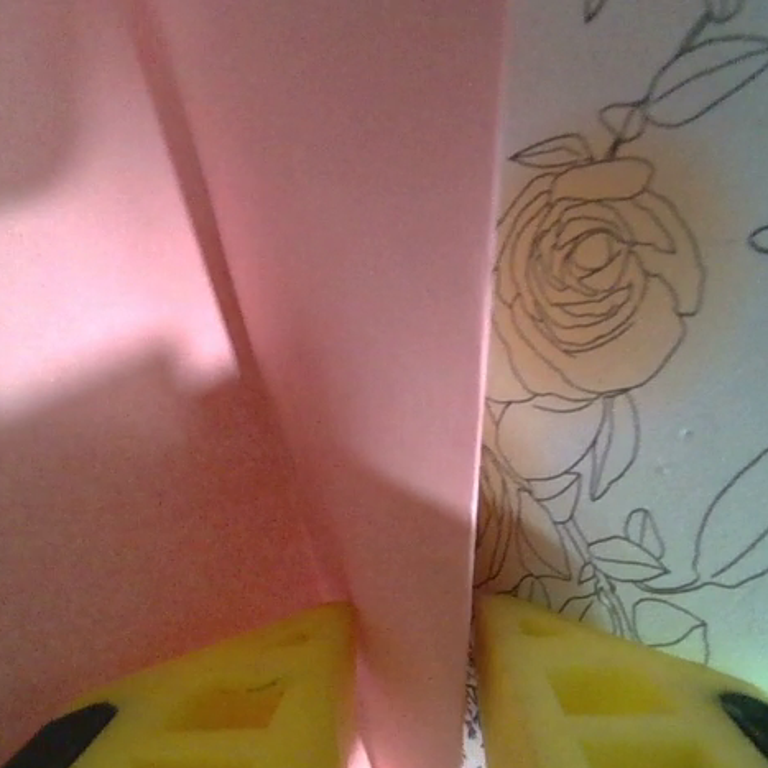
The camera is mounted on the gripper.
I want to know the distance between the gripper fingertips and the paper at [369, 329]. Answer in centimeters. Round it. Approx. 5 cm
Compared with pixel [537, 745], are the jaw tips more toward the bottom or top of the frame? Top
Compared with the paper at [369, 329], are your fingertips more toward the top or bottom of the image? Bottom
